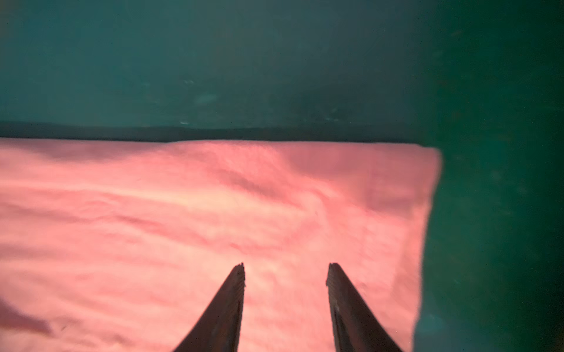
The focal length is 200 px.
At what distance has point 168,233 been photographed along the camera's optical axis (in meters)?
0.14

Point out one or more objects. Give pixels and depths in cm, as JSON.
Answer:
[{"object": "pink shirt", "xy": [182, 213], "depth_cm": 13.5}]

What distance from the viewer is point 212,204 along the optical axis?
129 mm

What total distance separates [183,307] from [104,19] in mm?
190

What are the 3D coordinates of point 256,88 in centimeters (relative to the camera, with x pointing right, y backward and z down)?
(-1.4, -11.1, -4.2)

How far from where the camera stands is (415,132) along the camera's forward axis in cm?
10.7

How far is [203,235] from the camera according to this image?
5.40 inches

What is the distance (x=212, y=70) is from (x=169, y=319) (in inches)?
7.19

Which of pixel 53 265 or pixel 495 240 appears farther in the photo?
pixel 53 265

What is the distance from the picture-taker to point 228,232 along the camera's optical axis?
13.4cm

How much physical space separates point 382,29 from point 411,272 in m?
0.13

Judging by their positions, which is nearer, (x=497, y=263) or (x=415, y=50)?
(x=415, y=50)

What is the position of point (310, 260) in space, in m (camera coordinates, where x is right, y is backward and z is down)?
(0.019, -0.132, 0.058)

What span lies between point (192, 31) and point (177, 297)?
175mm

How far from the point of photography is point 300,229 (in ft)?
0.42

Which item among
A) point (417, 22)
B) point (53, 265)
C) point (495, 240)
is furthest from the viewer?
point (53, 265)

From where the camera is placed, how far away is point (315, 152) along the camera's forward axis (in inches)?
4.47

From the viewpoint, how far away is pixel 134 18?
0.360 feet
